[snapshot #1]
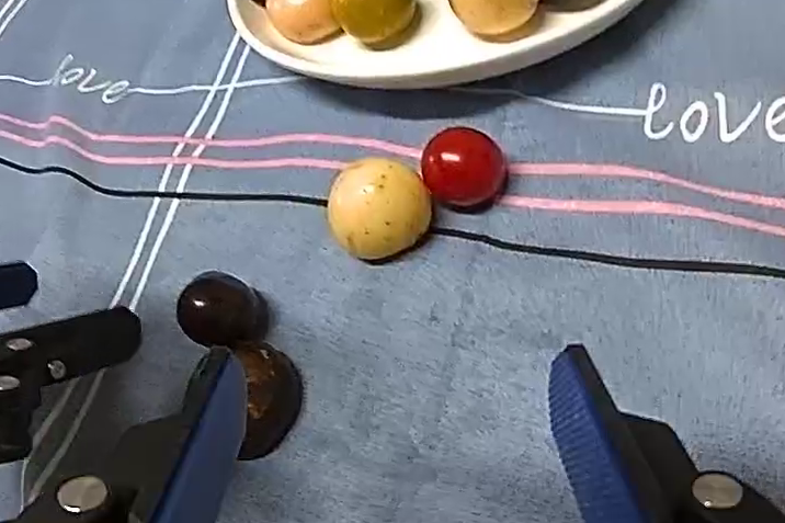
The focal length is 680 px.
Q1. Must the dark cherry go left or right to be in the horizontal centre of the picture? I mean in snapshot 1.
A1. right

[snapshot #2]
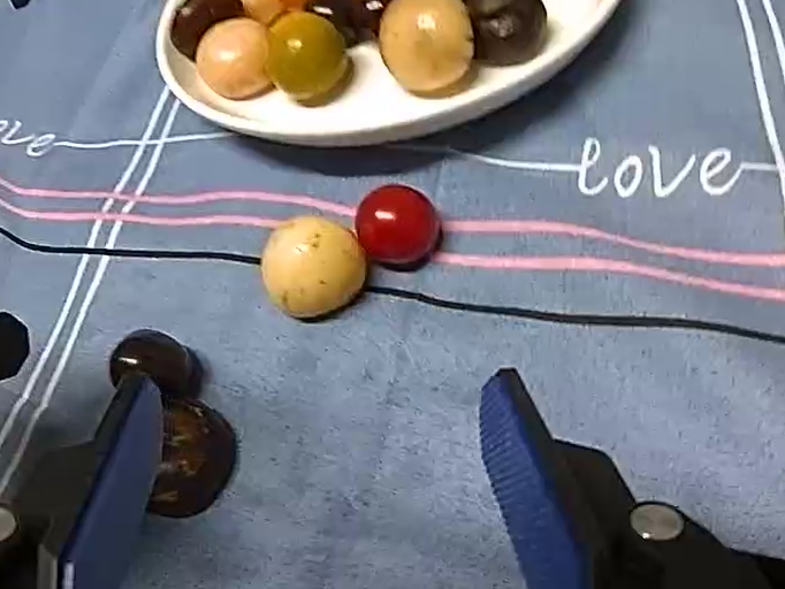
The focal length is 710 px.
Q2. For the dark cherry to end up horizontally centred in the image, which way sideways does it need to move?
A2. right

